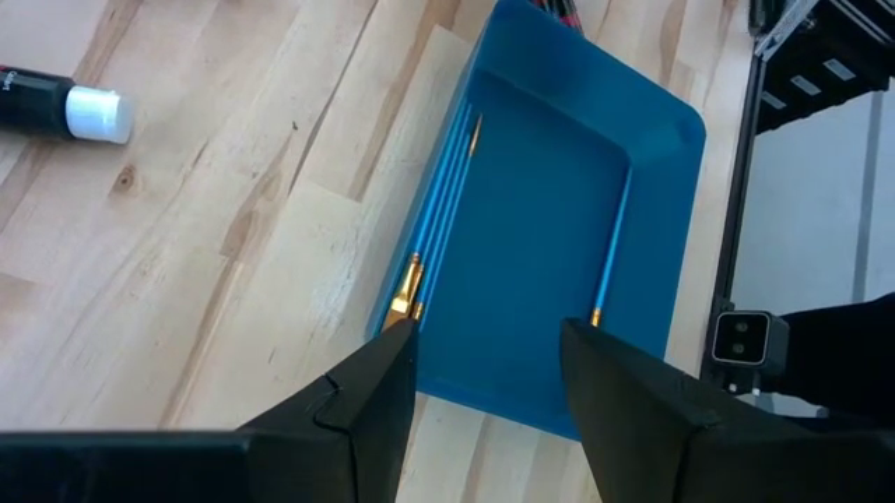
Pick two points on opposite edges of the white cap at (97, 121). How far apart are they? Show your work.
True size ~ 2.4 cm
Edge pixels: (96, 139), (101, 92)
Apparent size = sqrt((101 - 96)**2 + (139 - 92)**2) = 47 px
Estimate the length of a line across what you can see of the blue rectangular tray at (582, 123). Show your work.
True size ~ 26.0 cm
Edge pixels: (489, 411), (617, 62)
Apparent size = sqrt((617 - 489)**2 + (411 - 62)**2) = 372 px
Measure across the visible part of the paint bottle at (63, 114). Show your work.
True size ~ 3.1 cm
Edge pixels: (60, 138), (68, 78)
Apparent size = sqrt((68 - 60)**2 + (138 - 78)**2) = 61 px
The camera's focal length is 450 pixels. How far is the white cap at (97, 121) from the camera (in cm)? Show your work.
Depth = focal length * true size / apparent size = 450 * 2.4 / 47 = 23.0 cm
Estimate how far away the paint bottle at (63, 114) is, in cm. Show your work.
Depth = focal length * true size / apparent size = 450 * 3.1 / 61 = 22.9 cm
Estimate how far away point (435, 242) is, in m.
0.312
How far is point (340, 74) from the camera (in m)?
0.310
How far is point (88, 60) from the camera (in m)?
0.257
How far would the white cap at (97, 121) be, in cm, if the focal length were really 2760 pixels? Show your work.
Depth = focal length * true size / apparent size = 2760 * 2.4 / 47 = 140.9 cm
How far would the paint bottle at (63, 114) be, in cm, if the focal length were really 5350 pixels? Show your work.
Depth = focal length * true size / apparent size = 5350 * 3.1 / 61 = 271.9 cm
